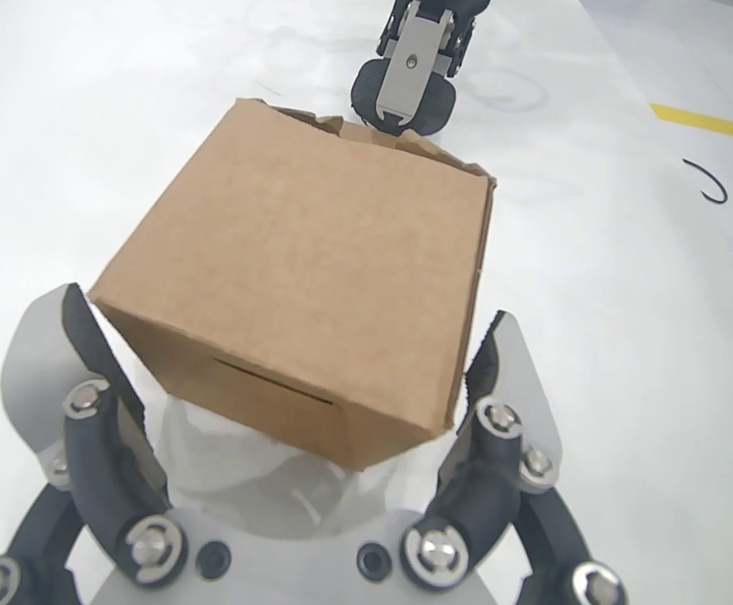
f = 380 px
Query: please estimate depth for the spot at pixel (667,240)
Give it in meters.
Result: 0.25 meters
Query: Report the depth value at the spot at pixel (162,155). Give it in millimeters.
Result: 201 millimeters
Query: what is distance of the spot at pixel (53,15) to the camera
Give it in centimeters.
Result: 25 centimeters
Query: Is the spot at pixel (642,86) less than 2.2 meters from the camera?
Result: yes
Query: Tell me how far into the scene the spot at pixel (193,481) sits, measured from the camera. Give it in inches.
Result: 5 inches
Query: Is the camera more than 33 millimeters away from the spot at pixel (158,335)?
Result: yes
